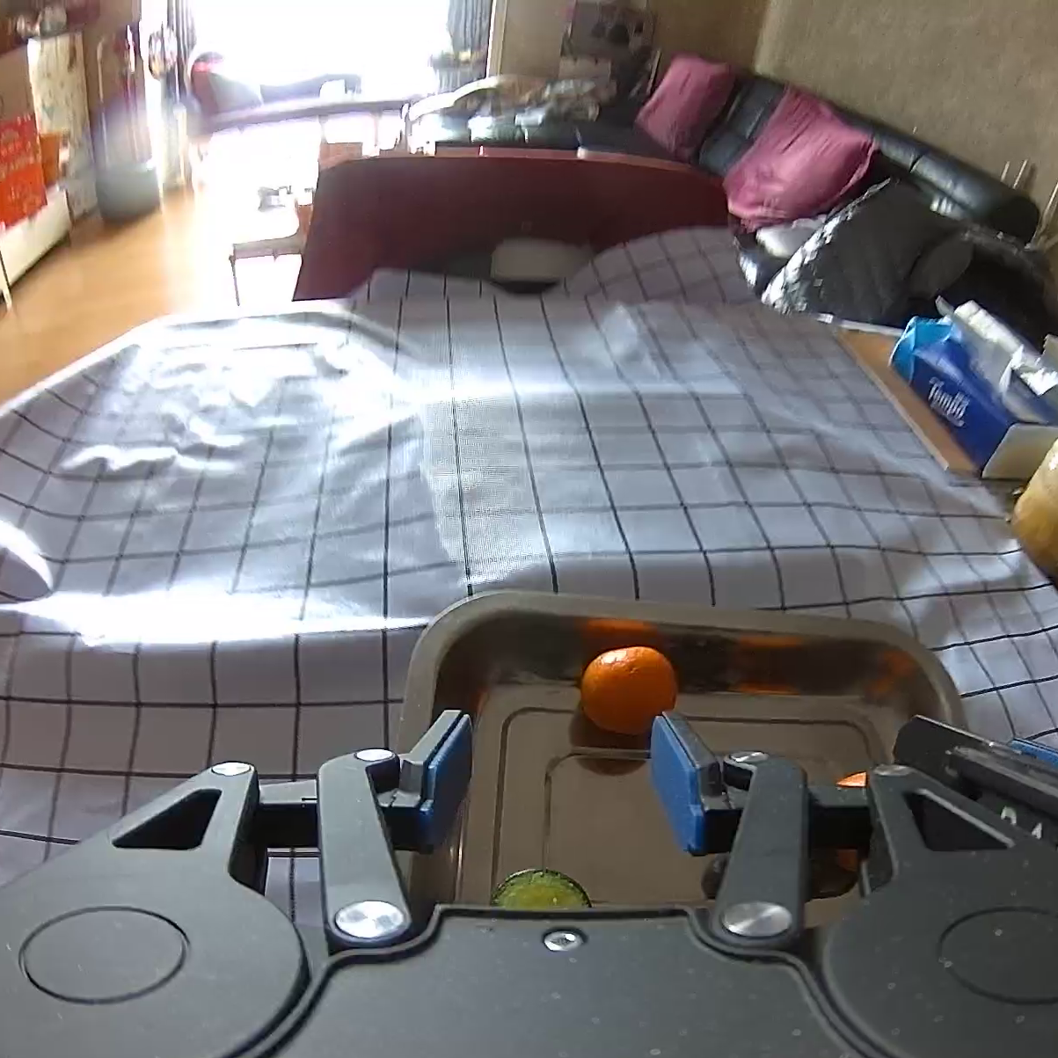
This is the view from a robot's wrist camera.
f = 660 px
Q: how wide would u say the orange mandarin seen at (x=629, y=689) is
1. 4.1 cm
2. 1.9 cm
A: 1
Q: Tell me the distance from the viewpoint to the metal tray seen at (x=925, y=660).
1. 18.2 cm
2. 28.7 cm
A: 2
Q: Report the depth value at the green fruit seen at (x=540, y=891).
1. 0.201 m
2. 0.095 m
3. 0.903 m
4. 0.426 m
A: 1
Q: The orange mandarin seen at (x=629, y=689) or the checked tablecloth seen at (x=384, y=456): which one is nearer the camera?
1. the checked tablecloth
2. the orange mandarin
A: 2
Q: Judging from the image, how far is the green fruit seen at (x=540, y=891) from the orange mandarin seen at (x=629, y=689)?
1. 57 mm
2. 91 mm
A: 2
